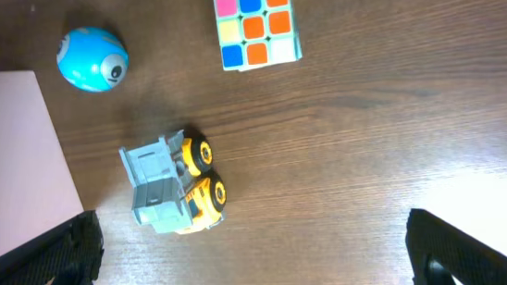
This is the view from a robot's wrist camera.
Seen from the camera, does reaching the blue ball from its left put the hand between the colour cube at (255, 25) and the blue ball? No
Would shifting the blue ball to the left, in the camera's view, reduce its clearance from the colour cube at (255, 25)? No
